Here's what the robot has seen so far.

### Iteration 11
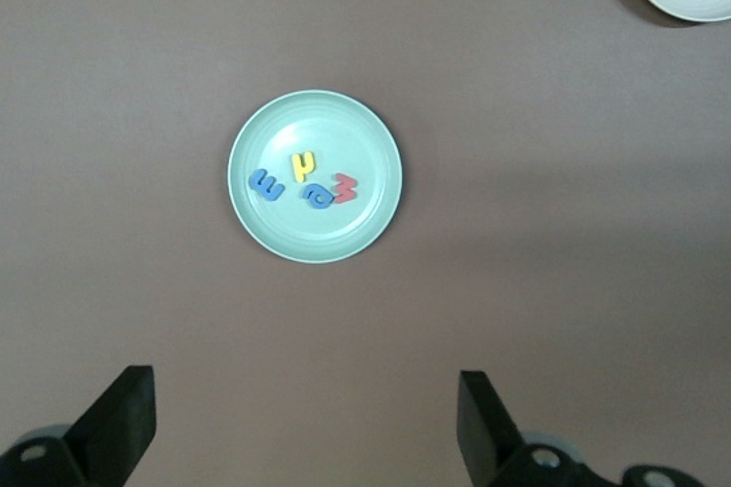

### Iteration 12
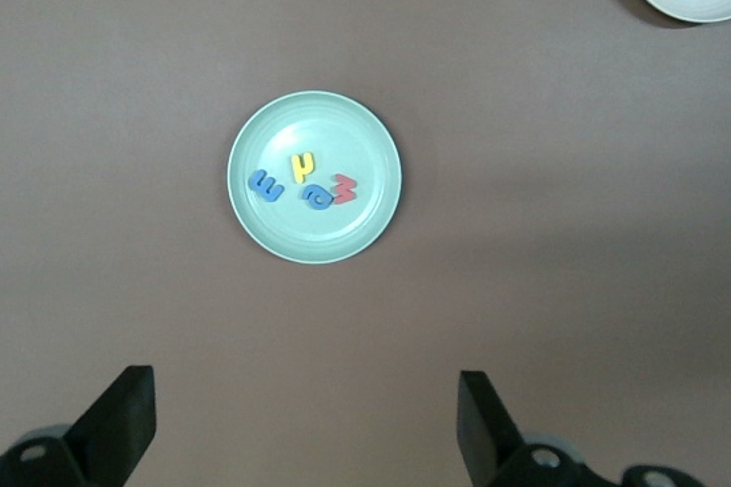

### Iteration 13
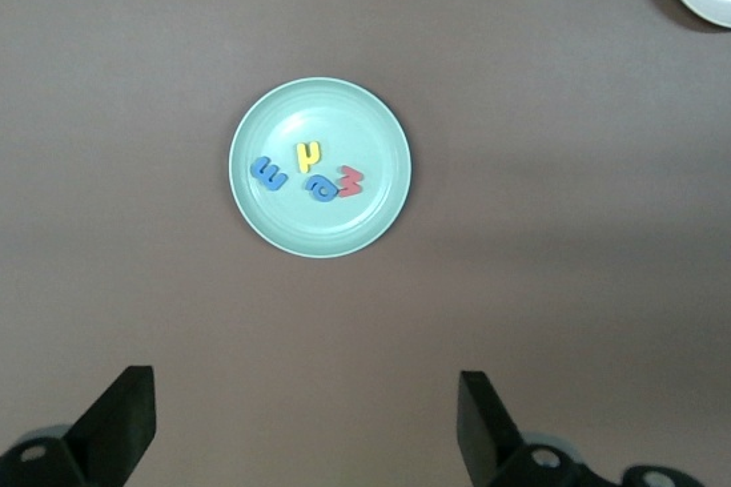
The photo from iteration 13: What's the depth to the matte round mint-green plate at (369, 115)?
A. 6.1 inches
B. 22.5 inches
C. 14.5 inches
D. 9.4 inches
B
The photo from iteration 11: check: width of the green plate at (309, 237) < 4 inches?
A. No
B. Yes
A
